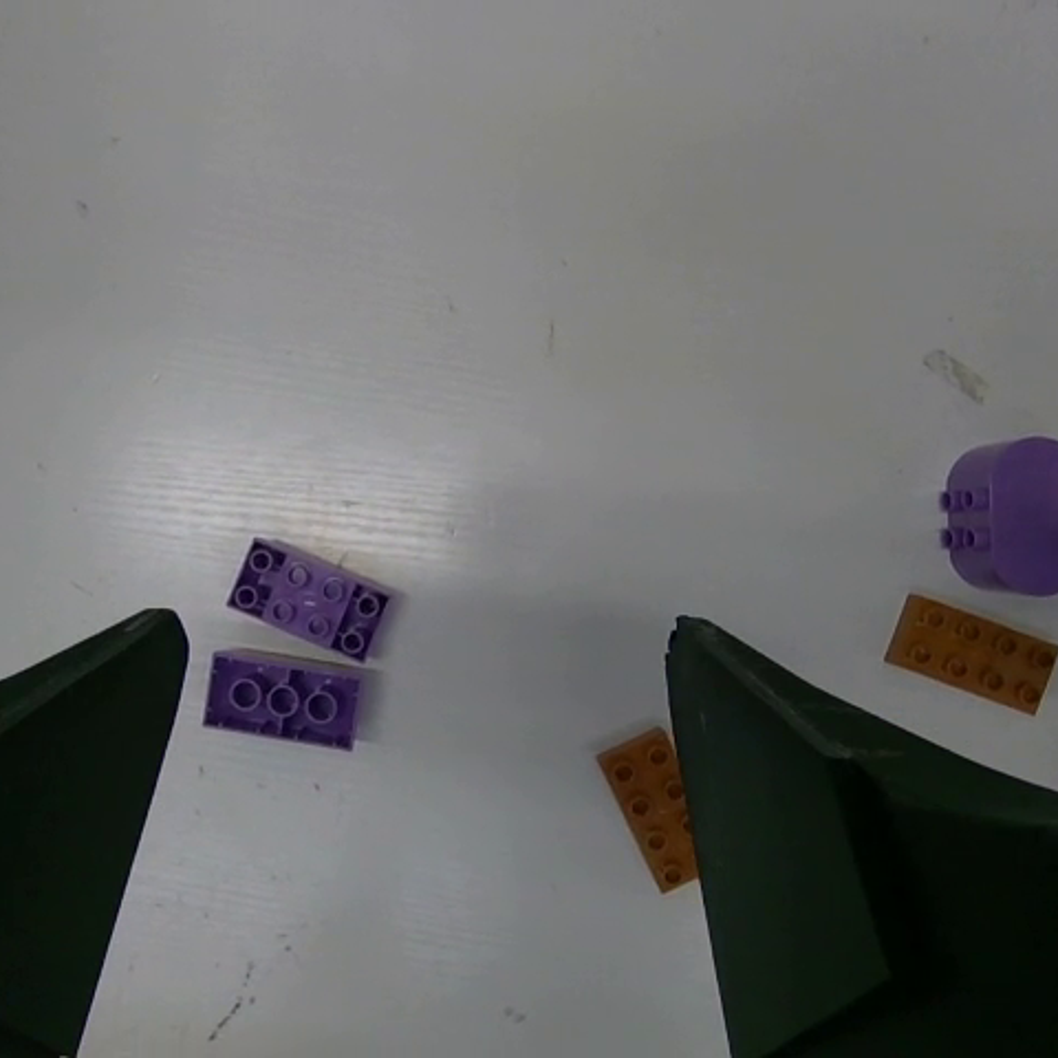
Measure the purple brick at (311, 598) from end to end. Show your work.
Actual size: about 6.2 cm
Edge pixels: (243, 569), (378, 628)
Size in the image = sqrt((378 - 243)^2 + (628 - 569)^2) = 147 px
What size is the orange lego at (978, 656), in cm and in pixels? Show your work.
Actual size: about 6.6 cm
Edge pixels: (898, 627), (1047, 681)
Size in the image = sqrt((1047 - 898)^2 + (681 - 627)^2) = 158 px
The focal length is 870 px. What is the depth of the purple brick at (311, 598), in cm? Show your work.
Distance = focal length * actual size / size in the image = 870 * 6.2 / 147 = 36.7 cm
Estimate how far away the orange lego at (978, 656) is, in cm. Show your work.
Distance = focal length * actual size / size in the image = 870 * 6.6 / 158 = 36.3 cm
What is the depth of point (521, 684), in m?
0.375
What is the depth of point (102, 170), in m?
0.380
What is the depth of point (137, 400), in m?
0.380
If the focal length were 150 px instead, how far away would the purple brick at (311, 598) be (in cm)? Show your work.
Distance = focal length * actual size / size in the image = 150 * 6.2 / 147 = 6.3 cm
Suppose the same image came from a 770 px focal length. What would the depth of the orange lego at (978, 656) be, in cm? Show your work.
Distance = focal length * actual size / size in the image = 770 * 6.6 / 158 = 32.2 cm
